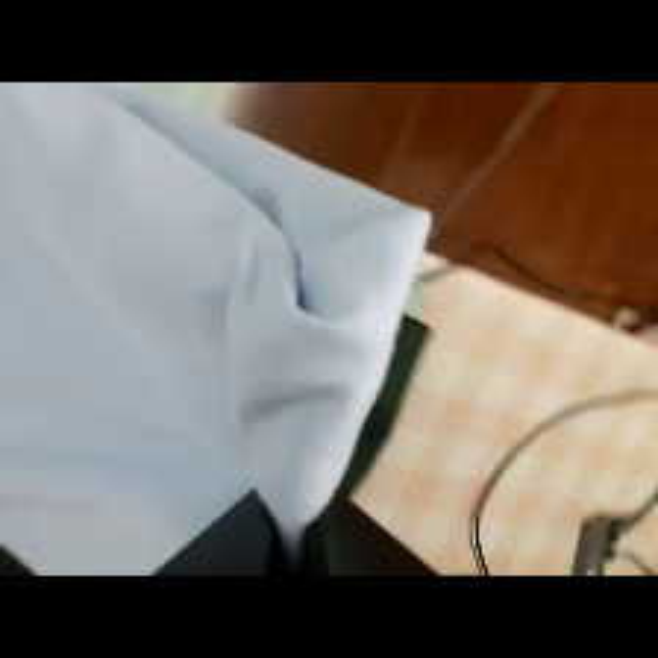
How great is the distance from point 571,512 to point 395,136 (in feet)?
3.02

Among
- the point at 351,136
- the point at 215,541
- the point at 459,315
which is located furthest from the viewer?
the point at 351,136

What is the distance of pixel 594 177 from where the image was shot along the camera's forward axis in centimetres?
166.8

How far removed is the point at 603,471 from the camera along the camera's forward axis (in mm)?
740

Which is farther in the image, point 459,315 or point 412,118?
point 412,118

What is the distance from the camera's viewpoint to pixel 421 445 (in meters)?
0.59

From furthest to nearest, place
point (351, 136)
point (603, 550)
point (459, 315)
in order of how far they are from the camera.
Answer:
point (351, 136), point (603, 550), point (459, 315)

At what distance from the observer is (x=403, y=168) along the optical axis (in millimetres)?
1429

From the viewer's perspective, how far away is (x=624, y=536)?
797 millimetres

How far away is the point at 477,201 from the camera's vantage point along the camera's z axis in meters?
1.54

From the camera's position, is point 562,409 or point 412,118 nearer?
point 562,409

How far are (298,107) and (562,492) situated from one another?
2.873 feet

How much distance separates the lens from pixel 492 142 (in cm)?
151.1

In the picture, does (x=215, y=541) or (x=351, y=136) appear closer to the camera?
(x=215, y=541)

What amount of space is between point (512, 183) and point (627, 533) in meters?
1.00

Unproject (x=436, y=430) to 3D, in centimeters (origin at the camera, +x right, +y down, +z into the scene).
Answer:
(13.4, 5.7, 59.8)

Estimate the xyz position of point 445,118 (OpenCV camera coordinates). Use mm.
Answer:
(340, -527, 1438)

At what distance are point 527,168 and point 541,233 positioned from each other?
0.557 feet

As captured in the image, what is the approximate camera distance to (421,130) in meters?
1.42

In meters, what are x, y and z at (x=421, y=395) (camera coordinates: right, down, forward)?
(0.117, 0.025, 0.577)

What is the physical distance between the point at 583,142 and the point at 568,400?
1178mm

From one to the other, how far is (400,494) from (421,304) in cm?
17.3

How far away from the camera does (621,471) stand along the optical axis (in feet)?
2.48
